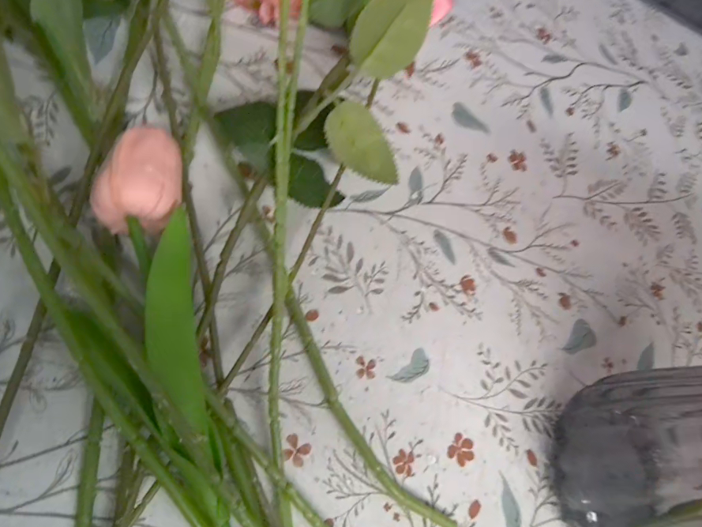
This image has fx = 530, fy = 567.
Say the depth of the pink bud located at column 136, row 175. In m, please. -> Roughly 0.212 m.
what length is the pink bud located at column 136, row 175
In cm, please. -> About 4.6 cm, I think.
